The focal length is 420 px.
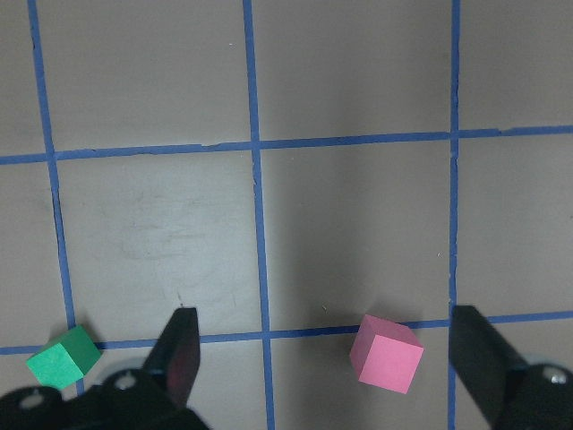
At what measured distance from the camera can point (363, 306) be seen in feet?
1.740

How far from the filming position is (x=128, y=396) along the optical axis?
93 mm

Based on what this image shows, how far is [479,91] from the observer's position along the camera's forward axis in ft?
1.633

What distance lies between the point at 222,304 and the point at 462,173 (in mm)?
337

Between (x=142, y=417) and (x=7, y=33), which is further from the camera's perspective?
(x=7, y=33)

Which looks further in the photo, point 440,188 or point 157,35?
point 440,188

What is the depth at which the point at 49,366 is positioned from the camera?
474 mm

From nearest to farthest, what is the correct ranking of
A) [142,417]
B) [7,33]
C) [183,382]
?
1. [142,417]
2. [183,382]
3. [7,33]

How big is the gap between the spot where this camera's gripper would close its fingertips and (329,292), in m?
0.373

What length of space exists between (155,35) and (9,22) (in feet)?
0.533

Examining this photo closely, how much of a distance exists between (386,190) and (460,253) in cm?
12.5

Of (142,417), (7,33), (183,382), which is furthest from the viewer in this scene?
(7,33)

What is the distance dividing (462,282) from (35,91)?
0.561m

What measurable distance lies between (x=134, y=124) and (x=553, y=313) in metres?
0.575

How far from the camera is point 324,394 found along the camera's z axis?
21.47 inches

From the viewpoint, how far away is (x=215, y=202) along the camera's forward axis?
0.505m

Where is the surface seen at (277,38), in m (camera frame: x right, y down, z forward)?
(-0.018, -0.201, 0.480)

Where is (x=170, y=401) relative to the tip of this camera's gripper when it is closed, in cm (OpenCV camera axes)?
(-3.7, 0.1, -7.1)

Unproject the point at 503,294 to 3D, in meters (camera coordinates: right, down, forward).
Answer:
(0.268, 0.103, 0.535)

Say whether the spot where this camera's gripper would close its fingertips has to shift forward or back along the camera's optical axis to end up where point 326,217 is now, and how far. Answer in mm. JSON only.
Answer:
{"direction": "forward", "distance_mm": 353}

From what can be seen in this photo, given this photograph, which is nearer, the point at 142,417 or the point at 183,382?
the point at 142,417

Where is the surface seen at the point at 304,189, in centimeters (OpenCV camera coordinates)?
(1.3, -2.9, 50.7)

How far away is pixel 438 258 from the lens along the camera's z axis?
0.525 m

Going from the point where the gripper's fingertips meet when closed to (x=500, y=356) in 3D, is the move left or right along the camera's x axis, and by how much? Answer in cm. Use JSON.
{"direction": "right", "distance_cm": 4.3}

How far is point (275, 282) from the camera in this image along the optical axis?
522 mm

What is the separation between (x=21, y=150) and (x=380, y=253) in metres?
0.444

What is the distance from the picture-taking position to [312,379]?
1.777ft
